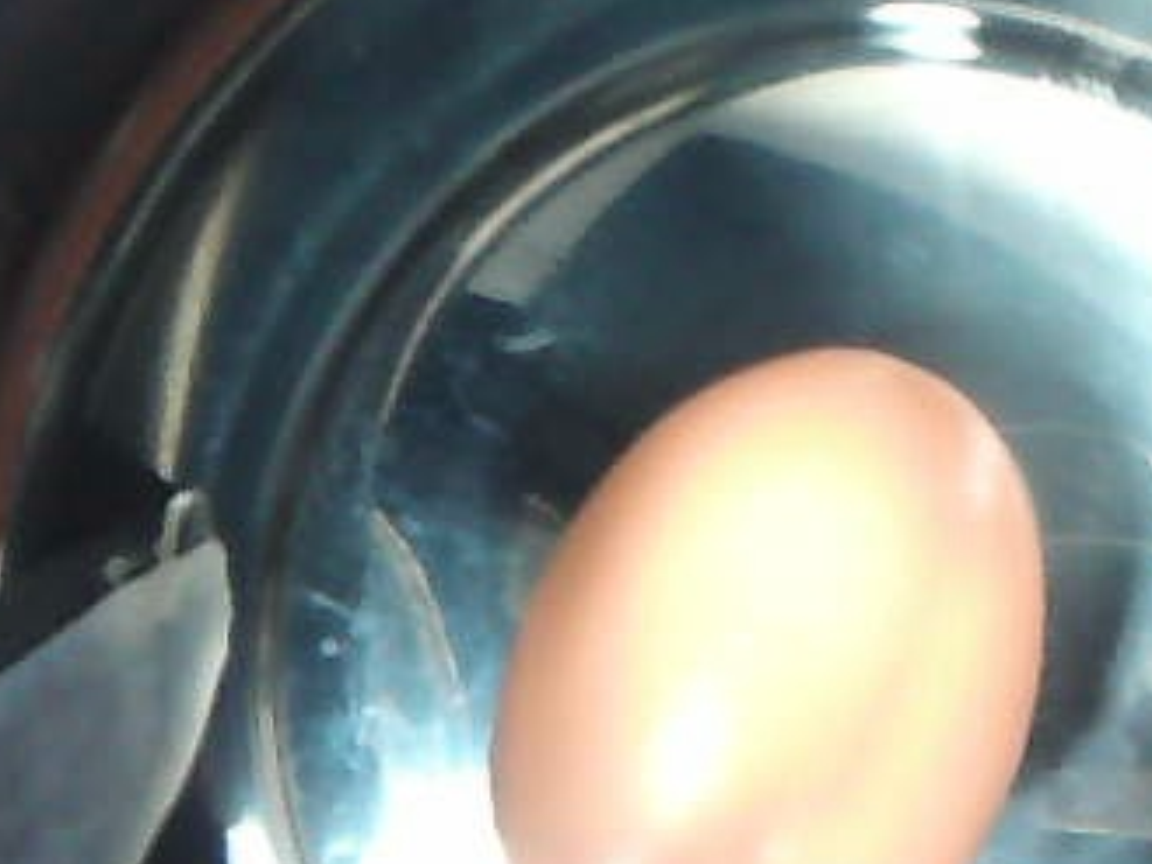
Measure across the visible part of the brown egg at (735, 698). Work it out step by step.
Real size ≈ 4.7 cm
Endpoints: (496, 793), (1046, 575)
Size in the image = √((1046 − 496)² + (793 − 575)²) = 592 px
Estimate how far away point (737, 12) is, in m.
0.17
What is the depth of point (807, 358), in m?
0.13
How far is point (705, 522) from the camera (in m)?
0.12
